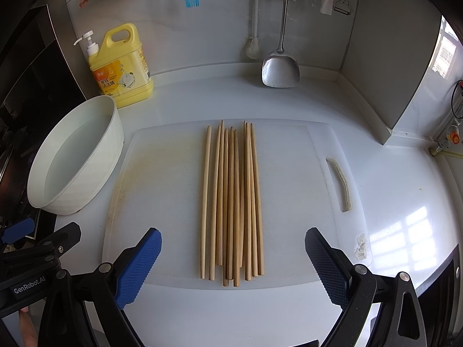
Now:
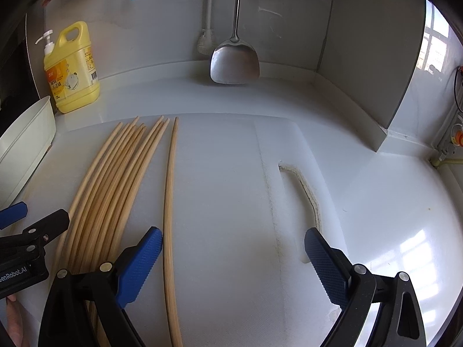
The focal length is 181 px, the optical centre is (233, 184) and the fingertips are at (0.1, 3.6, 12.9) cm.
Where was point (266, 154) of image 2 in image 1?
[318, 151]
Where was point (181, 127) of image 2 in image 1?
[256, 131]
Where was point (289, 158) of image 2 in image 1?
[330, 153]
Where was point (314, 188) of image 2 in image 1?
[345, 172]
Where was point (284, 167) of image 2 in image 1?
[328, 159]
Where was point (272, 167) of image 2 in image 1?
[322, 160]
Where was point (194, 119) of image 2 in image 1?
[266, 125]
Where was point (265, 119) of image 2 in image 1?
[312, 124]
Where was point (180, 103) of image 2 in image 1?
[239, 103]
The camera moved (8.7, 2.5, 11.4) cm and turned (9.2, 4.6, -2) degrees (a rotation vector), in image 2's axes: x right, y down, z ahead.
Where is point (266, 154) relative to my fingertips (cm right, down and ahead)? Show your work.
Match in image 1: (318, 151)
Lens distortion: too large to triangulate
Depth ~ 17.8 cm
Right of the camera = (x - centre x) * depth / focal length = (266 - 233) * 17.8 / 181 = 3.2 cm
Down from the camera = (y - centre y) * depth / focal length = (154 - 184) * 17.8 / 181 = -3.0 cm
Offset = (right, down, depth) - fingertips = (3.2, -3.0, 17.8) - (0.1, 3.6, 12.9) = (3.1, -6.6, 4.9) cm
Would the fingertips close on that exact spot? no
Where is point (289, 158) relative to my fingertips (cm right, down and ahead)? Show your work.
Match in image 1: (330, 153)
Lens distortion: too large to triangulate
Depth ~ 17.8 cm
Right of the camera ~ 5.7 cm
Down from the camera ~ -2.7 cm
Offset = (right, down, depth) - fingertips = (5.7, -2.7, 17.8) - (0.1, 3.6, 12.9) = (5.6, -6.3, 4.9) cm
Would the fingertips close on that exact spot? no
